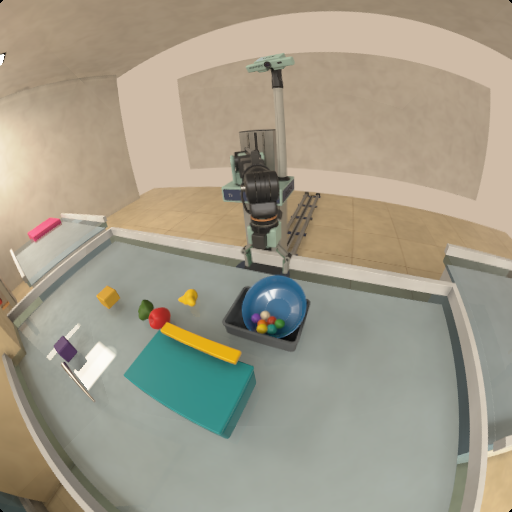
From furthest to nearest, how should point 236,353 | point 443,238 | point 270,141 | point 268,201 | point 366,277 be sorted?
point 443,238, point 270,141, point 366,277, point 268,201, point 236,353

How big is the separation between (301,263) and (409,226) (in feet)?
8.86

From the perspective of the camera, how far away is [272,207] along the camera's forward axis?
0.47m

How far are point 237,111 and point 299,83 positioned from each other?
185.2 centimetres

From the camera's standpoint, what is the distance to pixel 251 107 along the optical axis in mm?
4806

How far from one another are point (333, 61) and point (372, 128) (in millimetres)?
1890

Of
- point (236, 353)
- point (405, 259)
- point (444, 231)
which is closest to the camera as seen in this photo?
point (236, 353)

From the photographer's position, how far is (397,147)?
3.99 meters

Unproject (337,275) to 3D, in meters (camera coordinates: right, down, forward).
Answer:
(0.294, 0.070, 0.745)

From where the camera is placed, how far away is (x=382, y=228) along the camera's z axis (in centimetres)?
251.5

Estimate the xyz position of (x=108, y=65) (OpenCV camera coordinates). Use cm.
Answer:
(-271.4, -350.6, 220.0)

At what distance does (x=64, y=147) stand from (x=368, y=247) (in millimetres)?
5069

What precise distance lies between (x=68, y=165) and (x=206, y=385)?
448.0 cm

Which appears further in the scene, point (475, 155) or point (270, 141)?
point (475, 155)

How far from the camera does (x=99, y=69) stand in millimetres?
2187

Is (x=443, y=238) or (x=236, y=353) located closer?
(x=236, y=353)

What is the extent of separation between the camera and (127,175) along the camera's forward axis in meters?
4.05

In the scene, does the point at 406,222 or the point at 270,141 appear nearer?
the point at 270,141

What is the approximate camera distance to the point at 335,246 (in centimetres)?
225.5

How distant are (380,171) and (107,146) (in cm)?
628.9

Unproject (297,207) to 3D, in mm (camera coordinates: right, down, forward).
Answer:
(606, -708, 3078)

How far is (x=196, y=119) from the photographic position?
18.067ft

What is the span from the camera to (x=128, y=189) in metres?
4.17
